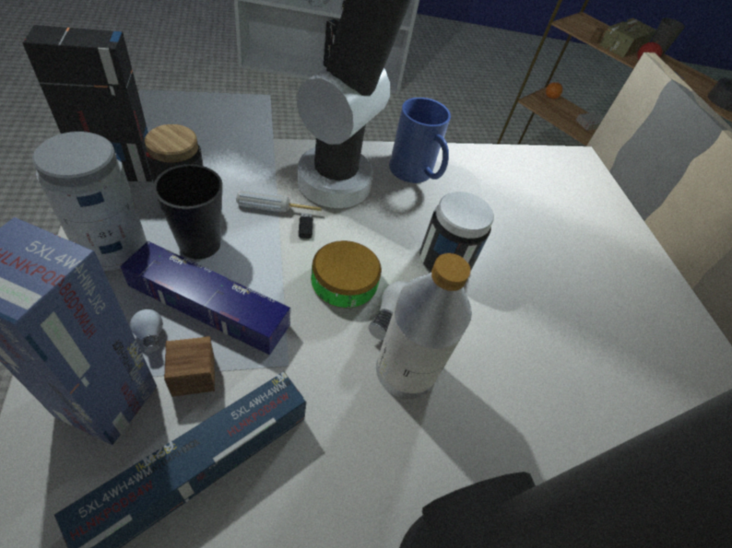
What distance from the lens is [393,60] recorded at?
2.471 m

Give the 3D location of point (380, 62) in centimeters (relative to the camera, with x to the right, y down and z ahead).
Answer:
(1.6, -23.8, 52.8)

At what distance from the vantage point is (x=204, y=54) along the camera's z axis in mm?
2382

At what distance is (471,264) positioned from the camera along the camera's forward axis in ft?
1.991

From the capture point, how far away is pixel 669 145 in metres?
0.706

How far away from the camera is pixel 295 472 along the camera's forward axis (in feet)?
1.466

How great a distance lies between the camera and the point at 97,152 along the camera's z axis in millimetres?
468

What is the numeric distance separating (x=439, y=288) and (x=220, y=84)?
2195mm

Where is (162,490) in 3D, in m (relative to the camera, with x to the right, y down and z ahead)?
(-0.163, 0.174, 0.379)

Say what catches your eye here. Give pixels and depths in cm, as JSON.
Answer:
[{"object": "box", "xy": [181, 469], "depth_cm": 39.1}, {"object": "bulb", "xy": [147, 328], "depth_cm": 48.7}]

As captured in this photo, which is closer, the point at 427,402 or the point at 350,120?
the point at 427,402

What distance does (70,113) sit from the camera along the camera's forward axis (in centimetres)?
56.0

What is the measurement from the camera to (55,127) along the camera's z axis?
188.8 cm

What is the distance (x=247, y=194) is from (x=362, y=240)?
167 mm

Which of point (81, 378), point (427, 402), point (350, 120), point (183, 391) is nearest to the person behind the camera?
point (81, 378)

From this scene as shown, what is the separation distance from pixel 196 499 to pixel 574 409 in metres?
0.405

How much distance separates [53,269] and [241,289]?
0.228 meters

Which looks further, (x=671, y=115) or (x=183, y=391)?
(x=671, y=115)
